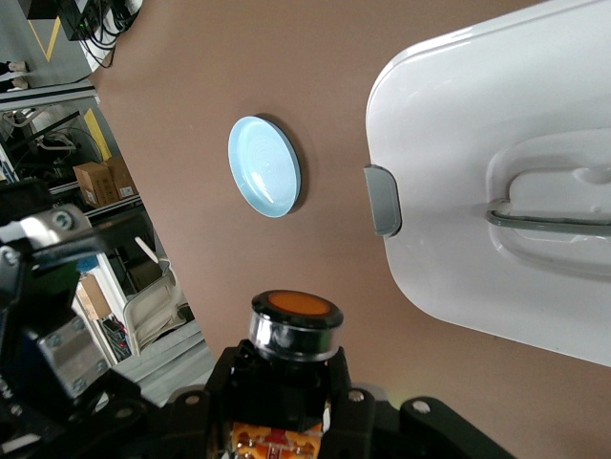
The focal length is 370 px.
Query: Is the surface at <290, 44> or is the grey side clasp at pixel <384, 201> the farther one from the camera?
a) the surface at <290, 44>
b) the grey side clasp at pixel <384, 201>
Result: a) the surface at <290, 44>
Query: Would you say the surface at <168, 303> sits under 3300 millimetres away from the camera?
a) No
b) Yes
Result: b) Yes
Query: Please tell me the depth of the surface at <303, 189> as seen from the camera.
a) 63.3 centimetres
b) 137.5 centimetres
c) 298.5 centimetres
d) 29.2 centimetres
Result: a) 63.3 centimetres
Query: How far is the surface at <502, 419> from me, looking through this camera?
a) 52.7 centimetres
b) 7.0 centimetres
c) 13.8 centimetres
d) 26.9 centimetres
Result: a) 52.7 centimetres
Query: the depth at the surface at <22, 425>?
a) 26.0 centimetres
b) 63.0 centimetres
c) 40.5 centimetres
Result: a) 26.0 centimetres
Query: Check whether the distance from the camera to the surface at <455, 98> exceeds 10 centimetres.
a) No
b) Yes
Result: b) Yes
